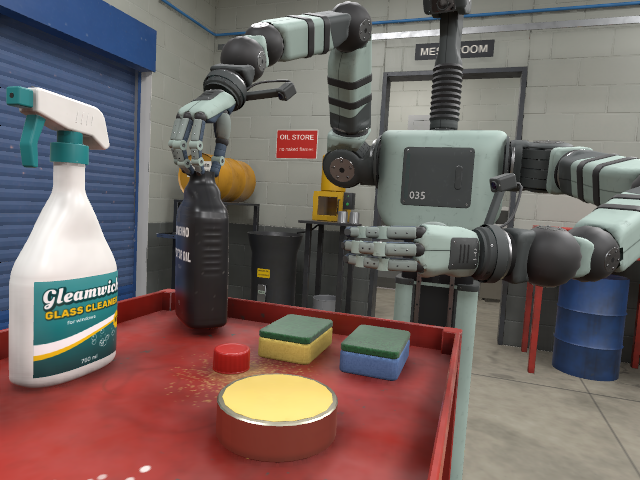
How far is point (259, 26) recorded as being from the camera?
73.5 cm

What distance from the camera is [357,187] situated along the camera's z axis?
3918mm

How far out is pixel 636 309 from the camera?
3289 mm

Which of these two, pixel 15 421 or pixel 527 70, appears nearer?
pixel 15 421

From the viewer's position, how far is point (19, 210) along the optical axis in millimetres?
2757

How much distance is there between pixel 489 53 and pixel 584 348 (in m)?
2.251

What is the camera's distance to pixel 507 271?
491 mm

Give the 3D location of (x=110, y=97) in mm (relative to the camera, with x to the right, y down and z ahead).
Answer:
(-1560, -1061, 3378)

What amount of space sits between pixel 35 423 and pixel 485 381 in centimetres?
283.8

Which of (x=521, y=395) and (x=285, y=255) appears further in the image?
(x=285, y=255)

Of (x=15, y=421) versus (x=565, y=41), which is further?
(x=565, y=41)

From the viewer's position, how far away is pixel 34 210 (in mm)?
2850

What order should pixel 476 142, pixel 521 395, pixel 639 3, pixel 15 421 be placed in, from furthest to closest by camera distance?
1. pixel 639 3
2. pixel 521 395
3. pixel 476 142
4. pixel 15 421

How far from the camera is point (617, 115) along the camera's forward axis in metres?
3.259

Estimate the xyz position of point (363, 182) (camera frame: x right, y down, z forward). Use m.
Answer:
(0.100, -0.133, 1.048)

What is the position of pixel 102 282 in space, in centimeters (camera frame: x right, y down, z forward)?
(-21.9, 4.3, 45.6)

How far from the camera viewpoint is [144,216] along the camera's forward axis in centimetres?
364.1

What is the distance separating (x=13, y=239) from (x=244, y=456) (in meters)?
3.003

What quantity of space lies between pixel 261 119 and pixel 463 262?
392.9 cm

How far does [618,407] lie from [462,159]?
7.750ft

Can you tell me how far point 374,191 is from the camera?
152.45 inches

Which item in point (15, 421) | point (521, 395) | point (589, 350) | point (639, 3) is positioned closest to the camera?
point (15, 421)

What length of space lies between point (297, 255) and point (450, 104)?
10.566 feet
